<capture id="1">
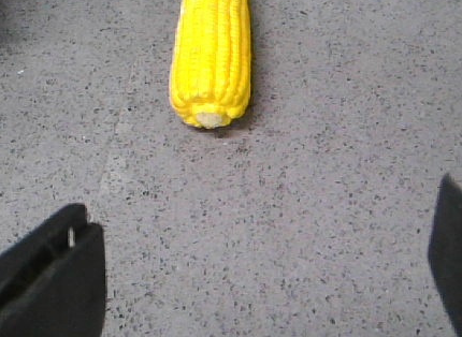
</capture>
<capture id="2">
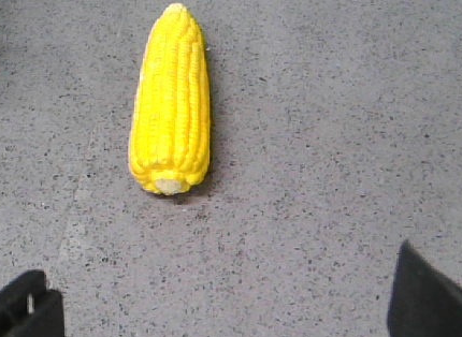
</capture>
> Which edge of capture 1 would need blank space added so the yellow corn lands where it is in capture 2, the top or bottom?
top
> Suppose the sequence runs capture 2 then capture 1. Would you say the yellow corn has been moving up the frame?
yes
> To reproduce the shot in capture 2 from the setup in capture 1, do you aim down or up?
up
